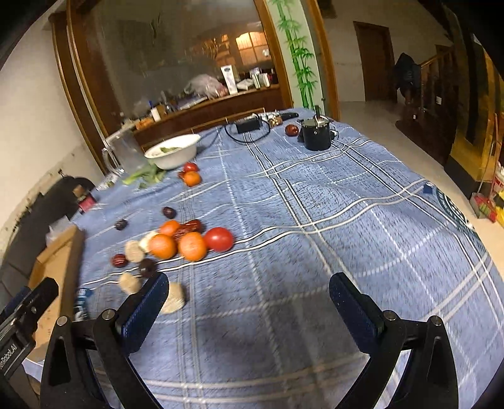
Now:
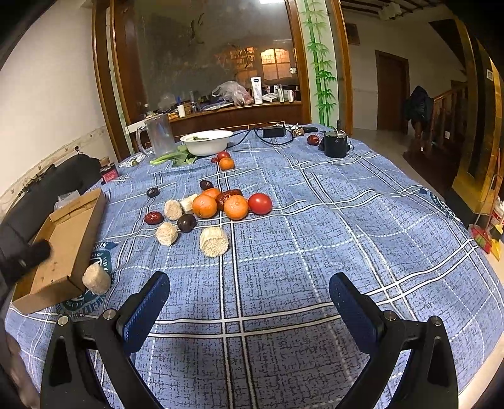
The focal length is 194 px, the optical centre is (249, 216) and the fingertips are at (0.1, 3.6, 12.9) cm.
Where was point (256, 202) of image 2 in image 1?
[214, 240]
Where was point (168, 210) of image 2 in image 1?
[129, 254]
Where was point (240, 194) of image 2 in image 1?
[197, 229]
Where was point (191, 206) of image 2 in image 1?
[149, 248]
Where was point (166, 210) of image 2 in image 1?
[128, 254]
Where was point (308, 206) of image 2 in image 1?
[278, 236]
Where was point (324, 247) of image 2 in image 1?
[294, 298]
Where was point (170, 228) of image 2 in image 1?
[130, 280]
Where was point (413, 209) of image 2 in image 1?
[416, 224]
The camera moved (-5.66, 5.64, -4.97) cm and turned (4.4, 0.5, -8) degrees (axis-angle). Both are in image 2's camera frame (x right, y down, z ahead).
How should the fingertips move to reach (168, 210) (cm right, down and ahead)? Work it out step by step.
Same point in image 1: (129, 254)
Lens distortion: too large to triangulate
Depth by eye ≈ 27.9 cm
Right of the camera ≈ -12.3 cm
Down from the camera ≈ -1.0 cm
Offset = (right, down, depth) − fingertips = (-12.3, -1.0, 27.9) − (0.1, 3.6, 12.9) = (-12.4, -4.6, 15.0) cm
Between the fingers? no
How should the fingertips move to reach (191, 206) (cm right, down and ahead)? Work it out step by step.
Same point in image 1: (149, 248)
Lens distortion: too large to triangulate
Depth by eye ≈ 28.8 cm
Right of the camera ≈ -8.9 cm
Down from the camera ≈ -1.6 cm
Offset = (right, down, depth) − fingertips = (-8.9, -1.6, 28.8) − (0.1, 3.6, 12.9) = (-9.0, -5.2, 15.9) cm
Between the fingers? no
